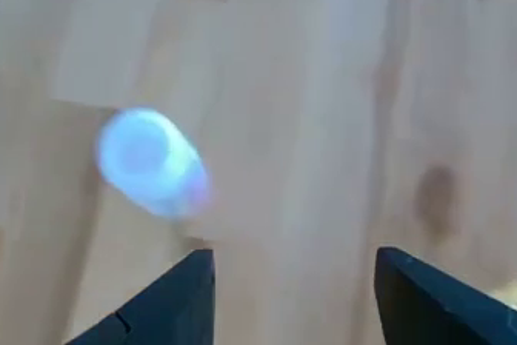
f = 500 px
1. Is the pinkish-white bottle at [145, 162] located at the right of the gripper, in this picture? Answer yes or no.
no
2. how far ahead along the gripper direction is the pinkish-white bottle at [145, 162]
7.4 cm
